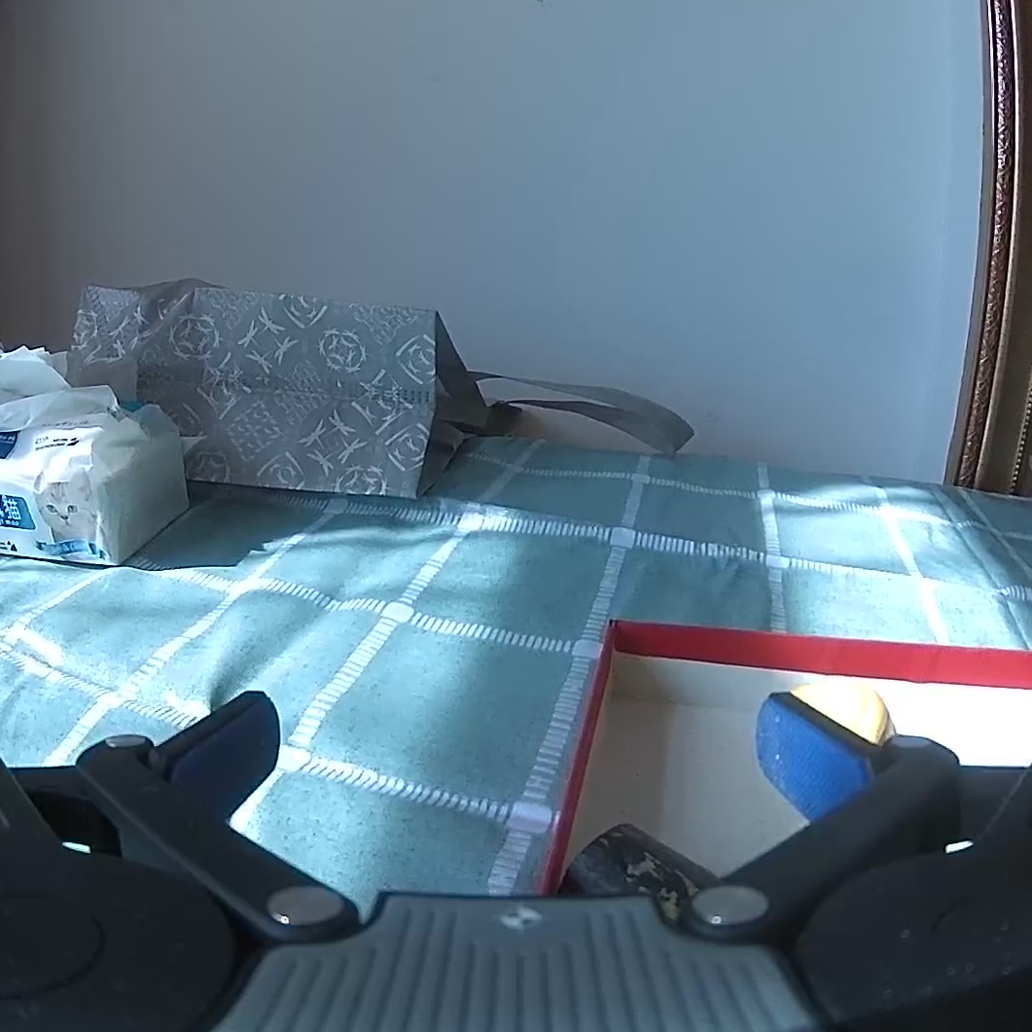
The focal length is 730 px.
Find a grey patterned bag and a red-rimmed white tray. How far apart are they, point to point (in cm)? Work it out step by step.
Grey patterned bag: pixel (296, 393), depth ≈ 45.4 cm
Red-rimmed white tray: pixel (668, 762), depth ≈ 24.5 cm
Offset across the image ≈ 26.1 cm
Depth offset = 45.4 − 24.5 = 20.9 cm
Straight-line distance = √(offset across the image² + depth offset²) = √(26.1² + 20.9²) = 33.4 cm
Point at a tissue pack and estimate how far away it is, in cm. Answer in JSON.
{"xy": [63, 494], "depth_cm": 34.5}
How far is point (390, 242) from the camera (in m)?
0.697
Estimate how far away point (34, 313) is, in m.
0.841
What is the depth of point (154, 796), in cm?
7.7
